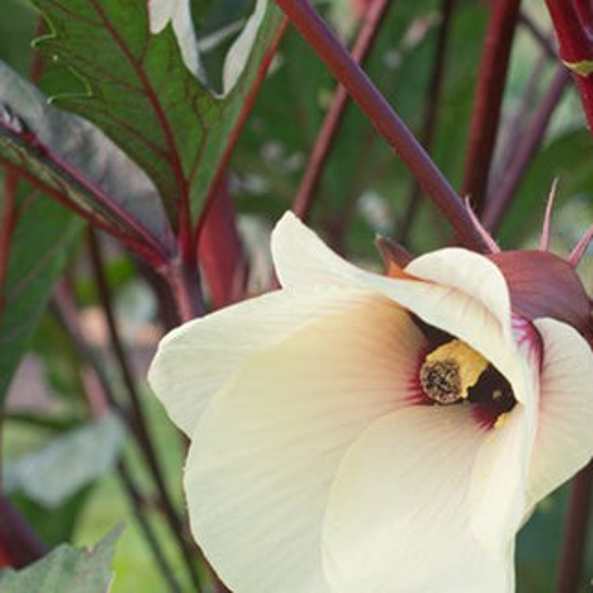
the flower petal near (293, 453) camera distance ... 18.8 in
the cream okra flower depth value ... 18.7 in
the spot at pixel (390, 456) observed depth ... 18.6 in
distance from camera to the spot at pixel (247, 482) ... 18.5 in
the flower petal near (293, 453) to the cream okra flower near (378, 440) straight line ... 0.7 in
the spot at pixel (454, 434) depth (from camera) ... 18.9 in
